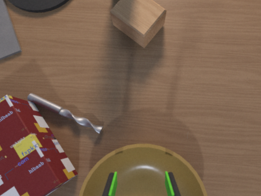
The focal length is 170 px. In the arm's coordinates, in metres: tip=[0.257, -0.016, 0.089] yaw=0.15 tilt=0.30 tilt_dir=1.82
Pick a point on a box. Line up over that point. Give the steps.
Box: at (18, 161)
Where the gripper would land: (142, 168)
Error right in the picture ~ -0.101 m
Error up in the picture ~ 0.012 m
Picture right, in the arm's axes = (cos(yaw), sin(yaw)) = (cos(0.15), sin(0.15)) = (0.989, 0.149)
Picture up, in the arm's axes = (-sin(yaw), cos(yaw)) = (-0.149, 0.989)
Move = error right * picture right + error up * picture up = -0.101 * (0.989, 0.149) + 0.012 * (-0.149, 0.989) = (-0.102, -0.003) m
Target = tip + move = (0.257, -0.016) + (-0.102, -0.003) = (0.155, -0.019) m
Length of the move = sqrt((-0.102)**2 + (-0.003)**2) = 0.102 m
Lined up already (within 0.02 m)? 0.102 >= 0.02, so no
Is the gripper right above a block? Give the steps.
Block: at (138, 18)
Where the gripper would land: (142, 168)
Error right in the picture ~ -0.001 m
Error up in the picture ~ 0.146 m
Picture right, in the arm's axes = (cos(yaw), sin(yaw)) = (cos(0.15), sin(0.15)) = (0.989, 0.149)
Picture up, in the arm's axes = (-sin(yaw), cos(yaw)) = (-0.149, 0.989)
Move = error right * picture right + error up * picture up = -0.001 * (0.989, 0.149) + 0.146 * (-0.149, 0.989) = (-0.023, 0.144) m
Target = tip + move = (0.257, -0.016) + (-0.023, 0.144) = (0.234, 0.128) m
Length of the move = sqrt((-0.023)**2 + 0.144**2) = 0.146 m
Lined up (within 0.02 m)? 0.146 >= 0.02, so no
